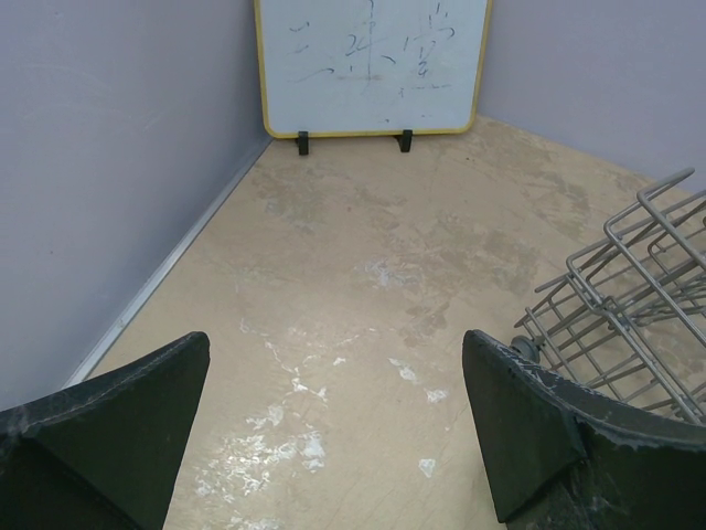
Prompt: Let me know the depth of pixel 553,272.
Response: Approx. 53.9 centimetres.

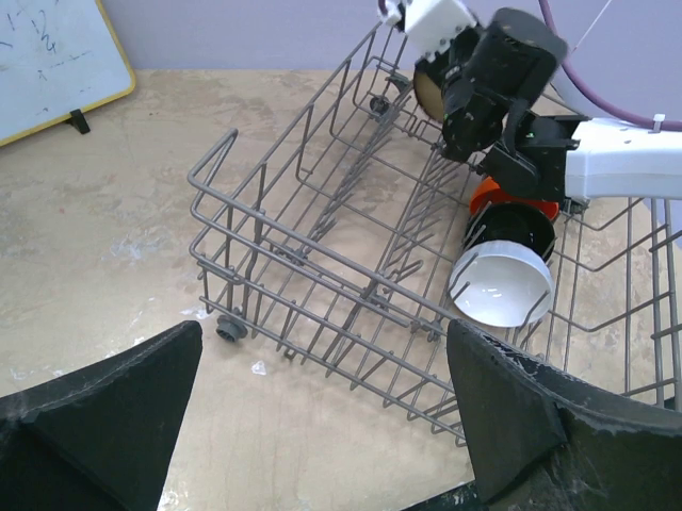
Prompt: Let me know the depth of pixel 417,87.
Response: Approx. 51.7 centimetres.

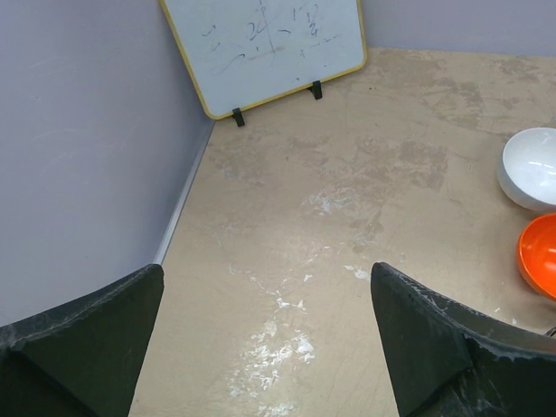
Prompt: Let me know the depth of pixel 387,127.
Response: Approx. 57.7 centimetres.

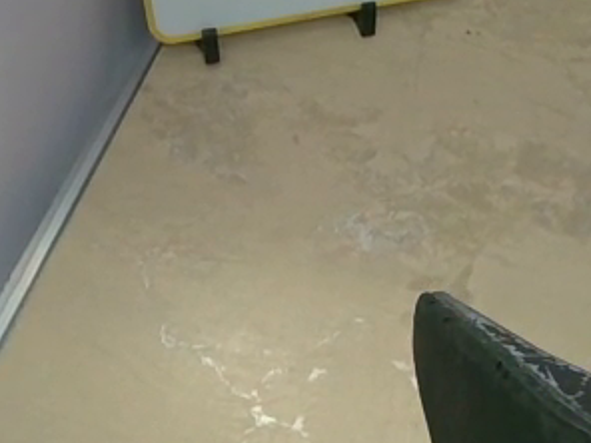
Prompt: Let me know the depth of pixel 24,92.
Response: Approx. 55.7 centimetres.

